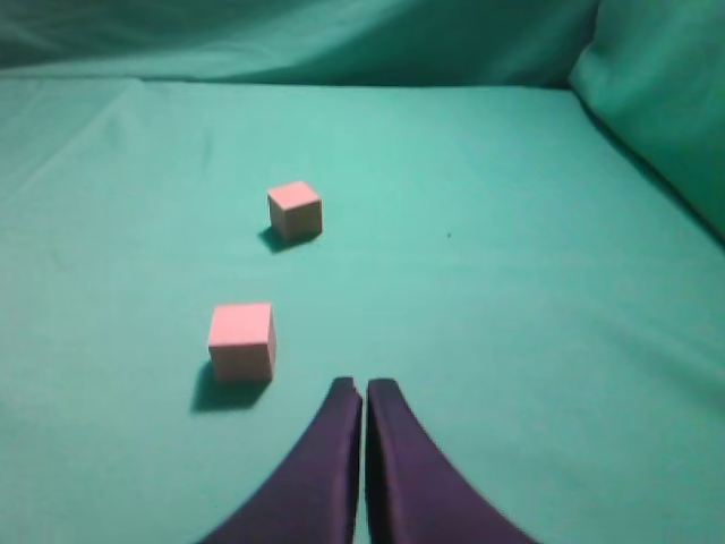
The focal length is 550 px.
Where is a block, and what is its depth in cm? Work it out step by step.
Location: (240, 338)
Edges: (242, 304), (242, 381)
Apparent span = 381 - 304 = 77 px
Actual span: about 4.0 cm
Depth = focal length * actual span / apparent span = 550 * 4.0 / 77 = 28.6 cm
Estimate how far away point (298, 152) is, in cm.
51.3
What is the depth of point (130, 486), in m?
0.249
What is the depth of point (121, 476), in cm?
25.3
